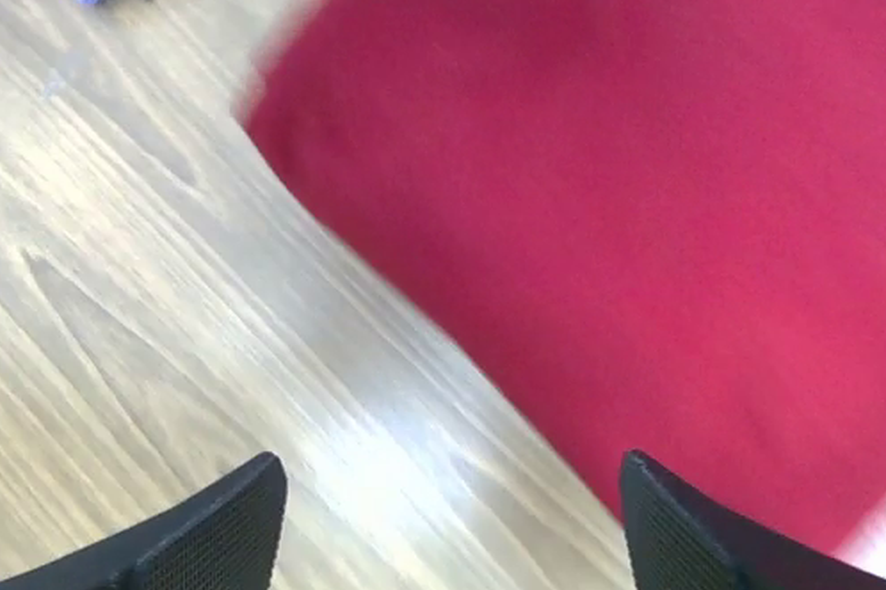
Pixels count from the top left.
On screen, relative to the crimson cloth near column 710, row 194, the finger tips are lower.
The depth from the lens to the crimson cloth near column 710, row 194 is 233mm.
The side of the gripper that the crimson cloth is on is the right.
